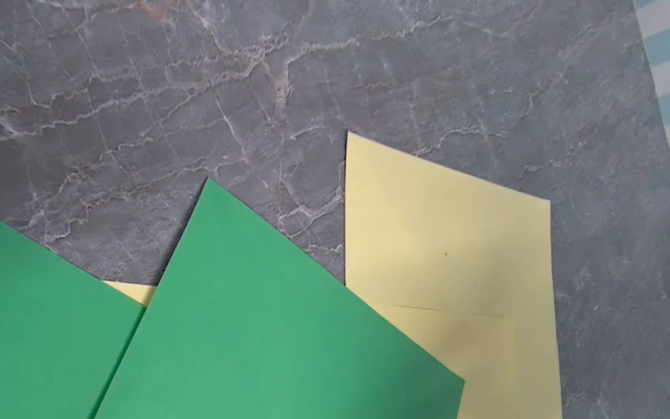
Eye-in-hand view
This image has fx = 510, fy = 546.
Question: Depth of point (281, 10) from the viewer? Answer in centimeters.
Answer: The camera is 28.0 cm from point (281, 10).

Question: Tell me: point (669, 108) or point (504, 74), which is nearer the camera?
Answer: It looks like point (504, 74) is nearer.

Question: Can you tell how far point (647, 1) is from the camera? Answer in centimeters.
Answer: It's 66.1 cm away.

